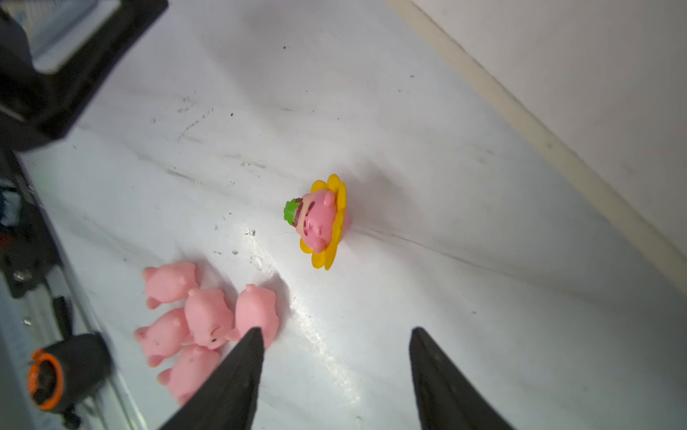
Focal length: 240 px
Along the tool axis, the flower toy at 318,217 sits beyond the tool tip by 0.058m.
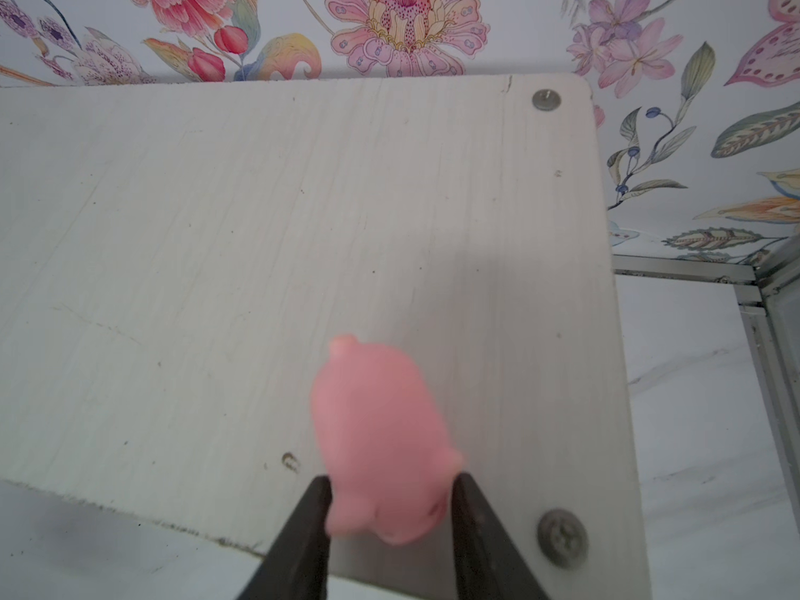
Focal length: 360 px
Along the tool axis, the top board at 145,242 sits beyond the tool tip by 0.090m.
